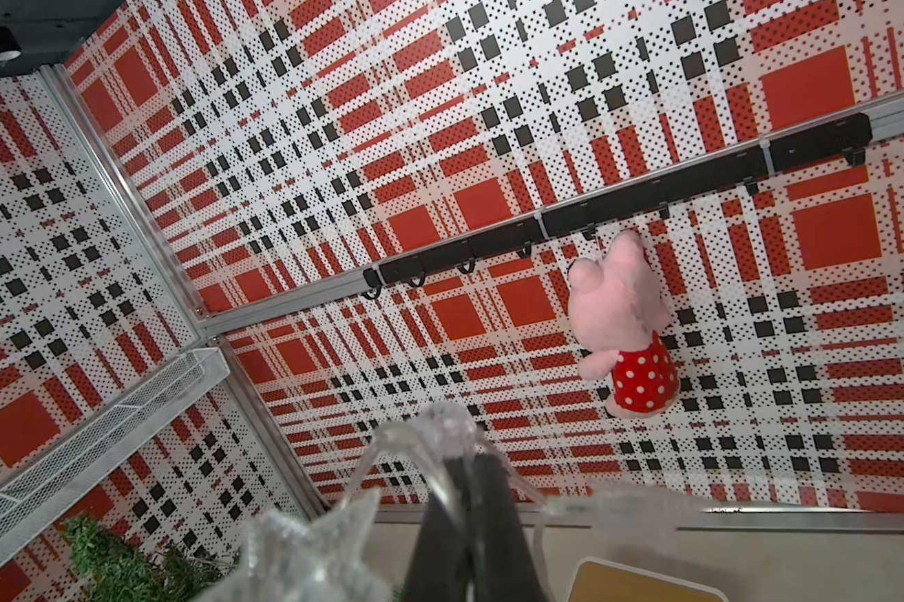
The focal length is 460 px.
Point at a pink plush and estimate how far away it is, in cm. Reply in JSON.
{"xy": [619, 312], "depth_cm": 50.3}
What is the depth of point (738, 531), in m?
0.611
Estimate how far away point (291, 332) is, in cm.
85.3
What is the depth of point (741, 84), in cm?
46.3
